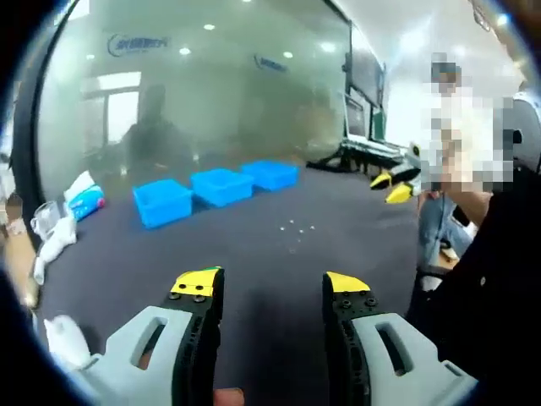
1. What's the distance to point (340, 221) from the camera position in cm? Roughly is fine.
Roughly 36 centimetres
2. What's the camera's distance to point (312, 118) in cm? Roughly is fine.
Roughly 105 centimetres
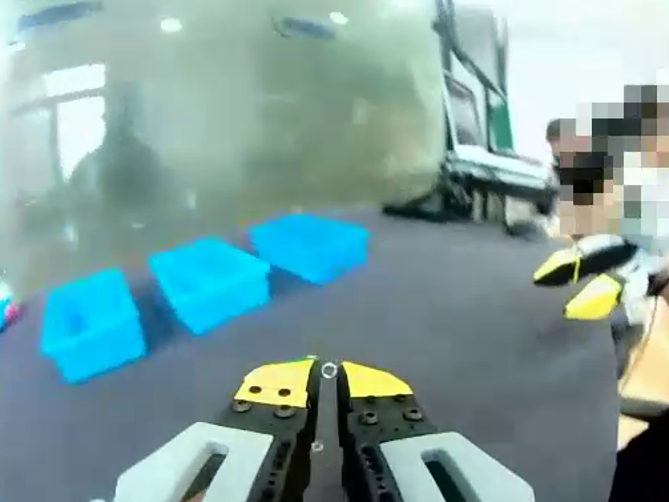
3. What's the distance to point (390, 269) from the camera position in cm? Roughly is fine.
Roughly 43 centimetres
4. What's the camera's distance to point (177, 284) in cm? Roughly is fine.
Roughly 29 centimetres
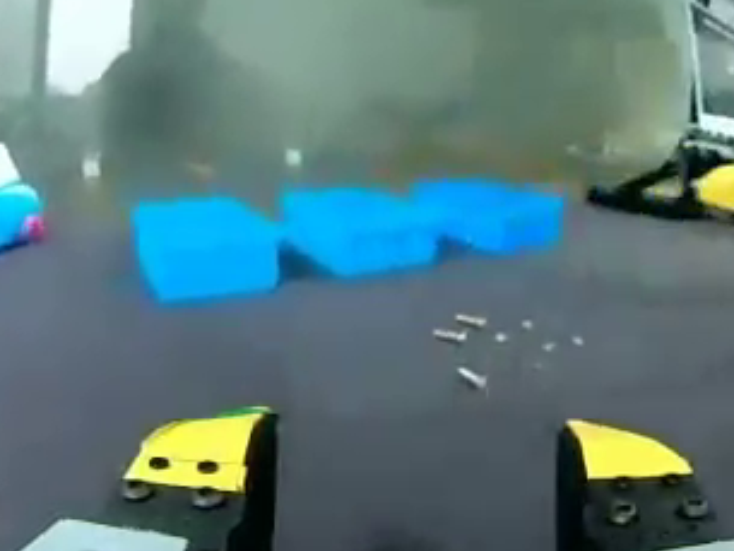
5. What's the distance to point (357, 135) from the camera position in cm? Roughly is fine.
Roughly 76 centimetres
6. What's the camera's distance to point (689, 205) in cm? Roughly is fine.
Roughly 74 centimetres
